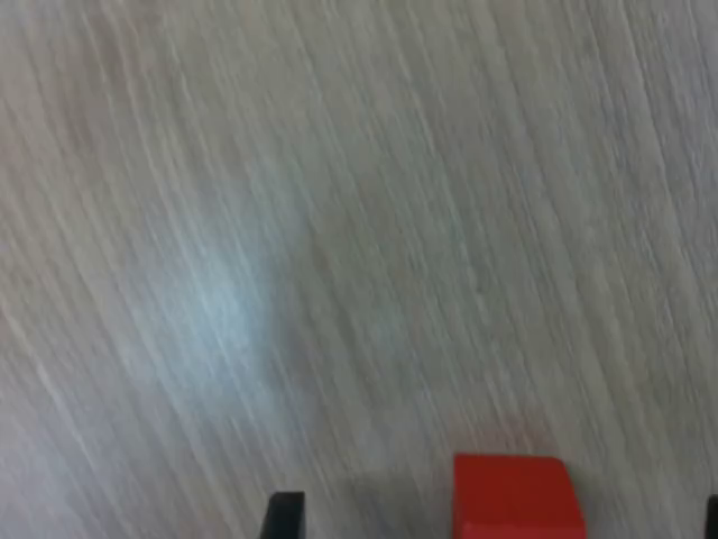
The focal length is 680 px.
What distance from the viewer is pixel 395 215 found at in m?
0.148

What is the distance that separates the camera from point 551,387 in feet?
0.521

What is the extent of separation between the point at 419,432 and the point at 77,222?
92 mm

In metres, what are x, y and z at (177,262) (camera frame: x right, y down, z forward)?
(-0.041, -0.002, 0.155)

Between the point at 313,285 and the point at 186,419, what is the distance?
0.154 feet

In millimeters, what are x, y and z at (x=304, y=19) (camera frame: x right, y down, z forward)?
(-11, -50, 137)

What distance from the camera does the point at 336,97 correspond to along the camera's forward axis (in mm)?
141

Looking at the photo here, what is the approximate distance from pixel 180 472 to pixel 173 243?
0.059 metres

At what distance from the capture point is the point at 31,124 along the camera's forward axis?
147 millimetres

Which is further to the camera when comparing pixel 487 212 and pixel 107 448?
pixel 107 448

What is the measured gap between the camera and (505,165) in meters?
0.144

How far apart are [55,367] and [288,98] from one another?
8.5 centimetres

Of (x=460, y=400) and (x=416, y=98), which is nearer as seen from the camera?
(x=416, y=98)

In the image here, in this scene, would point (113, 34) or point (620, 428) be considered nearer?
point (113, 34)

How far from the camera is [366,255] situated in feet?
0.497

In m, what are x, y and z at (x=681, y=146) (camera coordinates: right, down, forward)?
(0.066, -0.025, 0.141)

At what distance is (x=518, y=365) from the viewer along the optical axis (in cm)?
15.8

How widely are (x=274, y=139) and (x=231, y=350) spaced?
0.166ft

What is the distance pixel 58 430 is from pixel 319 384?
0.216ft

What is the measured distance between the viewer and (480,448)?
0.165m

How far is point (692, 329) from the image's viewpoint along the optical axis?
0.153 metres
